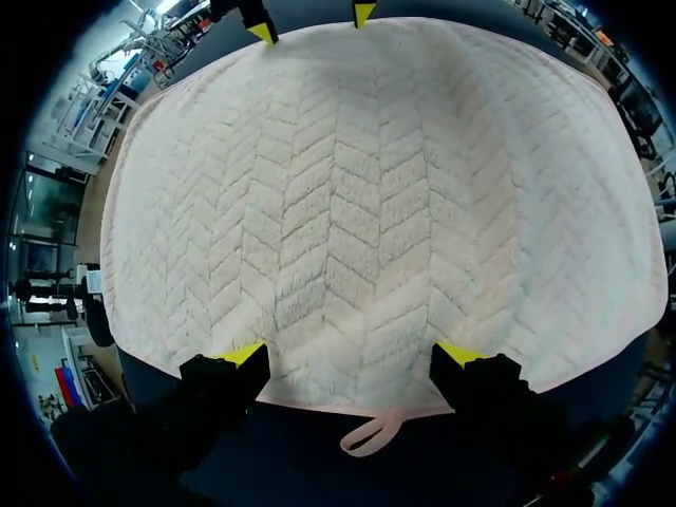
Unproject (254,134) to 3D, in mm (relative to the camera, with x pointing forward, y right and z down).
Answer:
(127, -64, -88)

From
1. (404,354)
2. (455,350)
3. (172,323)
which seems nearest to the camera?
(455,350)

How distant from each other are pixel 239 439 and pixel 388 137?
0.229 m

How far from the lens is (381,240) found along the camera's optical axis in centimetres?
11.0

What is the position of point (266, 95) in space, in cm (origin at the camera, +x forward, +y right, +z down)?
(12.9, -6.2, -12.8)

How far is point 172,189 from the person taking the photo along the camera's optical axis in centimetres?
13.7

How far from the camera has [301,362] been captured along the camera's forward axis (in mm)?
111

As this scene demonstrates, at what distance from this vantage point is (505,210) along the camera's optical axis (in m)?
0.101

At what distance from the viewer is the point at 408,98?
11.4 centimetres

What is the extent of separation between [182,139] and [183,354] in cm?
18.6

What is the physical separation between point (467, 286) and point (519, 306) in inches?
1.47

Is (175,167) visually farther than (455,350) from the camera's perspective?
Yes

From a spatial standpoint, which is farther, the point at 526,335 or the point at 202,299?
the point at 202,299

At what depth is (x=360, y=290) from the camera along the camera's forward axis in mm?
110

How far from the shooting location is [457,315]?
0.334 ft

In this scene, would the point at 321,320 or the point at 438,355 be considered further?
the point at 321,320

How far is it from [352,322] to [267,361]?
0.049m

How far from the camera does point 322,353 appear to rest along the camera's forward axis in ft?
0.360

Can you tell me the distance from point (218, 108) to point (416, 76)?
6.47 inches

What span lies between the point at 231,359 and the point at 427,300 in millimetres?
94

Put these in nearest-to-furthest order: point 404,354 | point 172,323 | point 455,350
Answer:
point 455,350
point 404,354
point 172,323

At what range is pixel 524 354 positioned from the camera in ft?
0.305

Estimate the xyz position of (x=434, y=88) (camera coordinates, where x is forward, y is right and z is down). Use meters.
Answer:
(0.112, 0.061, -0.121)
